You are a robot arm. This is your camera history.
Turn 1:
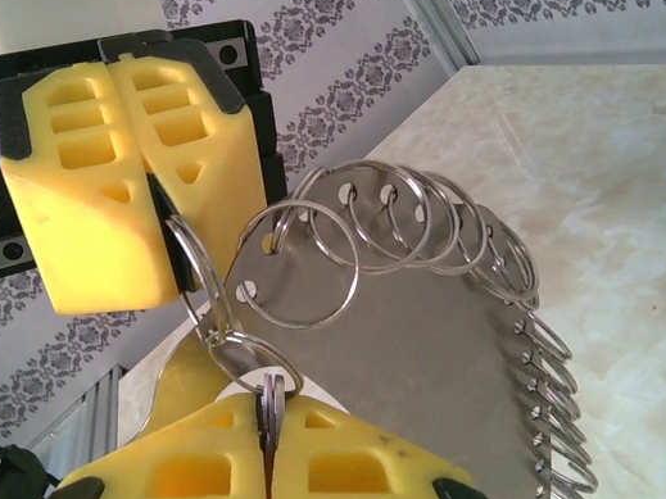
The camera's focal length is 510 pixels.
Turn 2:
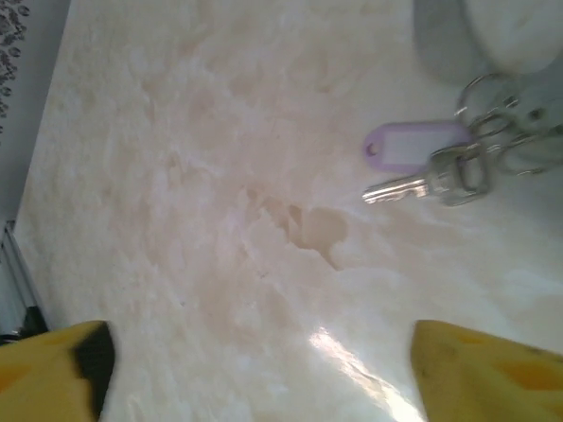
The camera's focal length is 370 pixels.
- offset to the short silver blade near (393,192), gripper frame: 6.1 cm to the right, then 0.0 cm up, then 8.7 cm forward
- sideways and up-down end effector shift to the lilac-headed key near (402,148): 6.5 cm to the right, then 1.9 cm up
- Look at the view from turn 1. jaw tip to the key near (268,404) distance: 1.1 cm
